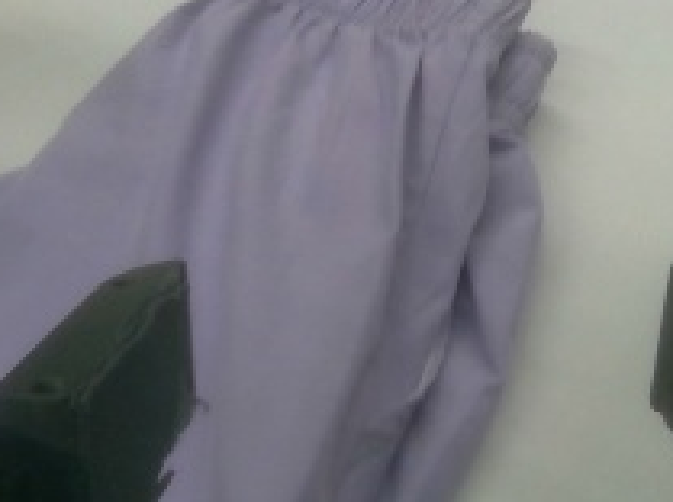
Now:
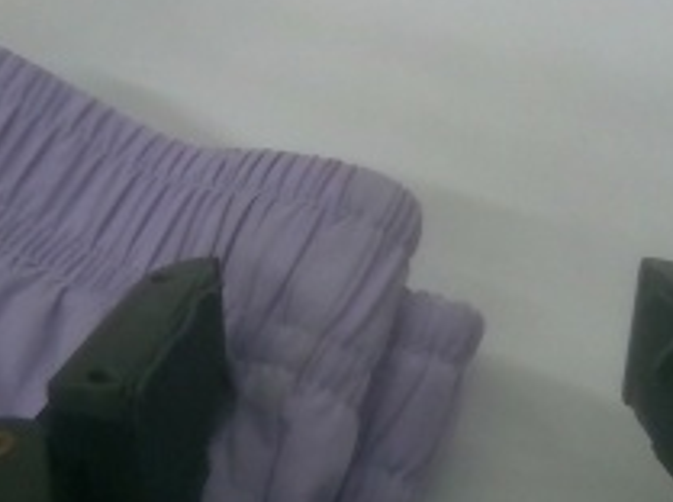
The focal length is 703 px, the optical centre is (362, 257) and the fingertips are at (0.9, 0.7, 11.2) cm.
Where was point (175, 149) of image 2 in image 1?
out of view
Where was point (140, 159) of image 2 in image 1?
out of view
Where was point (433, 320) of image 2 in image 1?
[532, 42]
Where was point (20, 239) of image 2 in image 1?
[318, 5]
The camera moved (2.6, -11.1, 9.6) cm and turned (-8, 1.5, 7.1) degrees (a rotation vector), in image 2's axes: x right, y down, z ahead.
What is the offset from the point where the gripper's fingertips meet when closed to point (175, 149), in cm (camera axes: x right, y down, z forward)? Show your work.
In image 1: out of view, so can't triangulate
Depth by eye ≈ 13.8 cm
Right of the camera = (x − centre x) × depth / focal length = (175 − 362) × 13.8 / 703 = -3.7 cm
Down from the camera = (y − centre y) × depth / focal length = (149 − 257) × 13.8 / 703 = -2.1 cm
Offset = (right, down, depth) − fingertips = (-3.7, -2.1, 13.8) − (0.9, 0.7, 11.2) = (-4.6, -2.8, 2.6) cm
Would closing now pinch that exact spot? no
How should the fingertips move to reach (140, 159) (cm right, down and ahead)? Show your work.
In image 1: out of view, so can't triangulate
Depth by eye ≈ 14.1 cm
Right of the camera = (x − centre x) × depth / focal length = (140 − 362) × 14.1 / 703 = -4.5 cm
Down from the camera = (y − centre y) × depth / focal length = (159 − 257) × 14.1 / 703 = -2.0 cm
Offset = (right, down, depth) − fingertips = (-4.5, -2.0, 14.1) − (0.9, 0.7, 11.2) = (-5.4, -2.7, 2.9) cm
Would closing now pinch that exact spot? no
